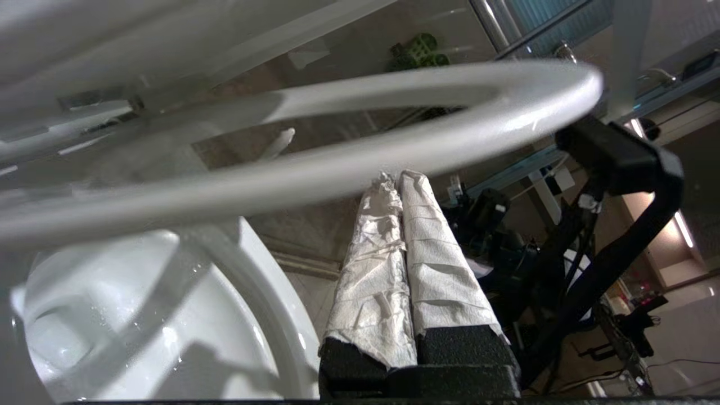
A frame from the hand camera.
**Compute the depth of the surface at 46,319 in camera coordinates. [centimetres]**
48.2 centimetres

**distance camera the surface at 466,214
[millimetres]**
609 millimetres

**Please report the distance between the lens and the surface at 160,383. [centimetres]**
52.6 centimetres

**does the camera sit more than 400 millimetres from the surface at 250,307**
yes

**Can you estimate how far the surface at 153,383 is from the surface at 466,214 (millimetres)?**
536 millimetres

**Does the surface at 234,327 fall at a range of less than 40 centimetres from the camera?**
no

